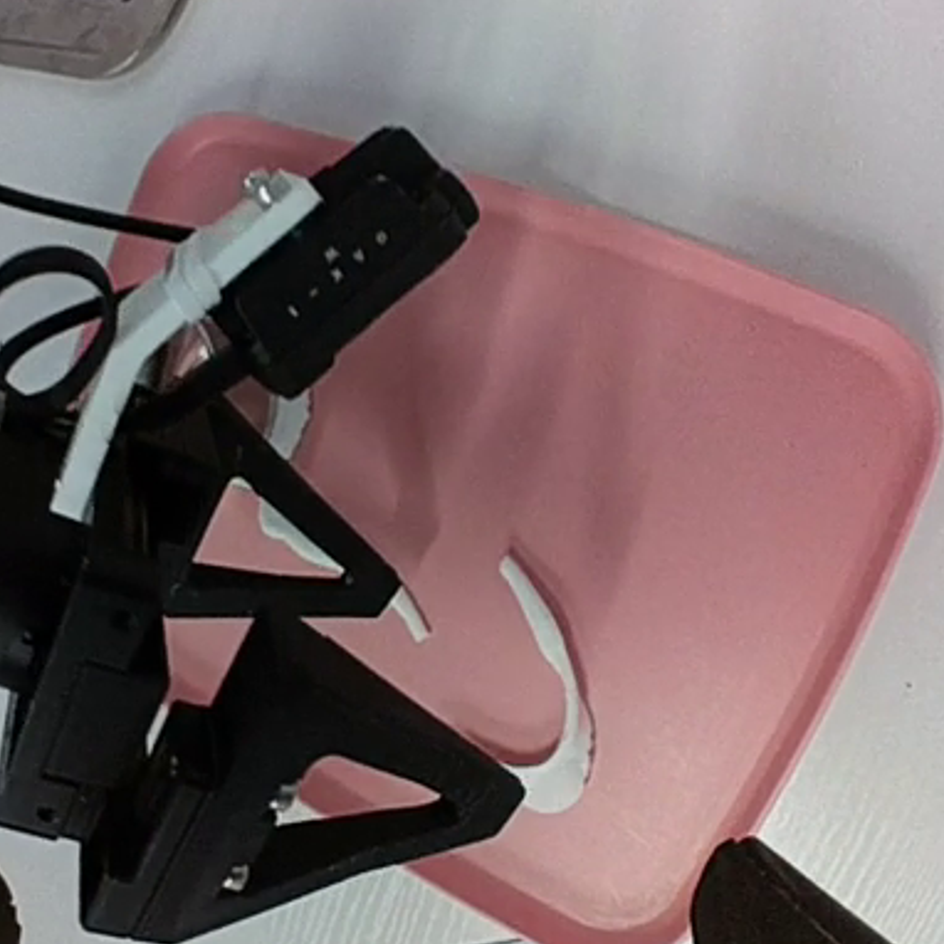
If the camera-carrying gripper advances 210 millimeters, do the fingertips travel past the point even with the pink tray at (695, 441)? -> Yes.
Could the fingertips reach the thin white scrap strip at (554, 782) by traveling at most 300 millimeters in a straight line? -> Yes.
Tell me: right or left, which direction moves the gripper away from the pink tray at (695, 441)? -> left
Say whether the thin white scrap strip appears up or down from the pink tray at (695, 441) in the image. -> down
